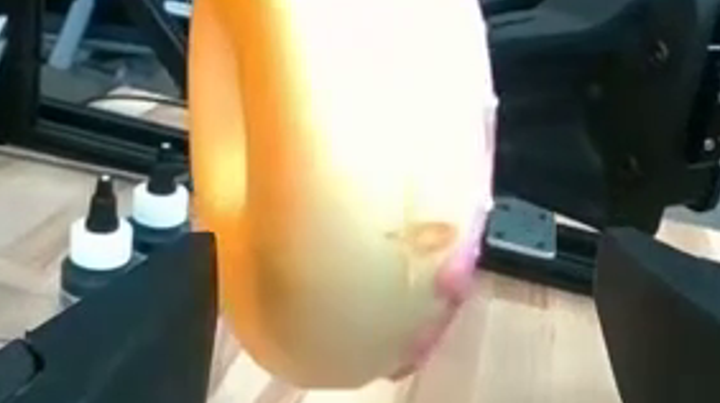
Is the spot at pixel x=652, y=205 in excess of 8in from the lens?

no

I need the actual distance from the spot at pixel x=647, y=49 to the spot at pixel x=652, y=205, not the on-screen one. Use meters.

0.031m

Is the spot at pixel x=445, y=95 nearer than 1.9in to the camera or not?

no

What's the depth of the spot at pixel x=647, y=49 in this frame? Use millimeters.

158mm

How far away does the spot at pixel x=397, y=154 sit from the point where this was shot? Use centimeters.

9.8cm

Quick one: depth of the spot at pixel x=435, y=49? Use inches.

4.0in

